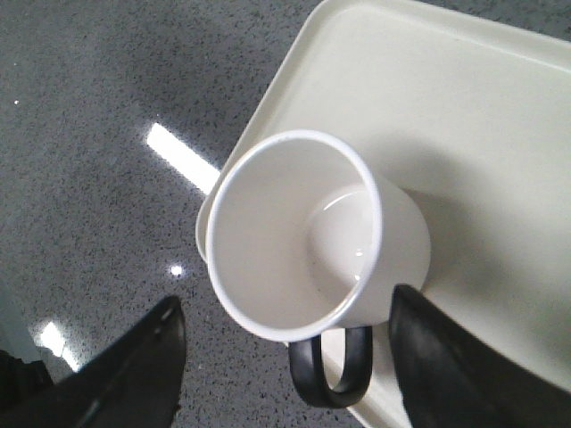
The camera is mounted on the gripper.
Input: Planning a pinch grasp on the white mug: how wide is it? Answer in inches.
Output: 4.4
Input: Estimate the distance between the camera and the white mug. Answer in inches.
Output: 11.5
